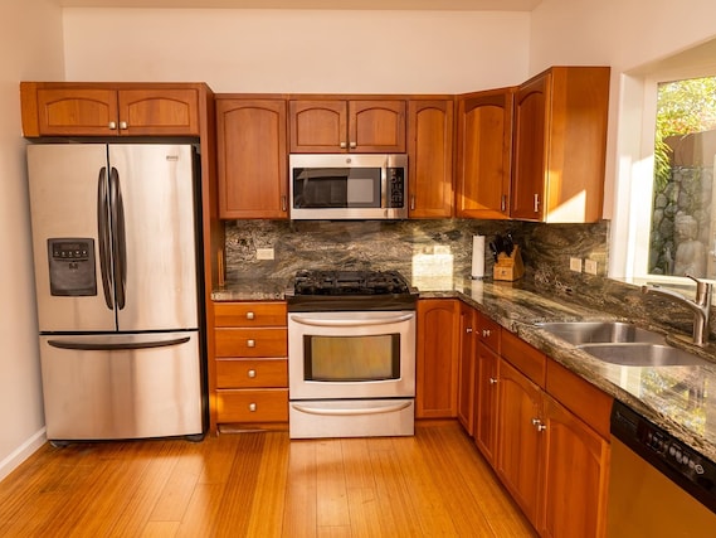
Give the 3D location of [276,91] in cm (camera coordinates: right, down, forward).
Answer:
(-57, -123, 361)

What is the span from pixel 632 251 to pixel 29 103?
11.1 feet

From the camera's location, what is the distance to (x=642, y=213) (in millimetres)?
2696

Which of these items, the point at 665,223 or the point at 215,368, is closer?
the point at 665,223

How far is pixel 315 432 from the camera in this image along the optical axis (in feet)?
10.5

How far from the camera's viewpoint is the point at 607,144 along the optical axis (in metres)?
2.71

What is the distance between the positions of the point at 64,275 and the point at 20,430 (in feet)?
2.97

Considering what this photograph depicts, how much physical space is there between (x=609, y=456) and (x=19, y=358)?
2.96m

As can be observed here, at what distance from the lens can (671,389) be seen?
159 cm

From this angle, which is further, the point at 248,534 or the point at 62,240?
the point at 62,240

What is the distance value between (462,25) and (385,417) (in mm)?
2715

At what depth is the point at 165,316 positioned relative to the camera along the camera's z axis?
3.02m

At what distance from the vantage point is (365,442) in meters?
3.18

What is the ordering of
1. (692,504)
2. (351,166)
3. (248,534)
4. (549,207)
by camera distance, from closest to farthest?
1. (692,504)
2. (248,534)
3. (549,207)
4. (351,166)

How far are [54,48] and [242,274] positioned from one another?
1.90 metres

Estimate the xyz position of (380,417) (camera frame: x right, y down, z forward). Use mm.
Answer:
(138, 916, 3227)

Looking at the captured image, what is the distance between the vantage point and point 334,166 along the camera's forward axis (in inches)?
130

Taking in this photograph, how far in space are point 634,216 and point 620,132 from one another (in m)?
0.42

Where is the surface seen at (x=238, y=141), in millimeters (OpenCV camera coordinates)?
(-762, -809, 3303)

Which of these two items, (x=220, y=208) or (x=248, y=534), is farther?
(x=220, y=208)

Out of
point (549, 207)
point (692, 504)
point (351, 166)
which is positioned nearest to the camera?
point (692, 504)

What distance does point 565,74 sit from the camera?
2.65 m

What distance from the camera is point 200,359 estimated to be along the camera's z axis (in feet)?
10.3
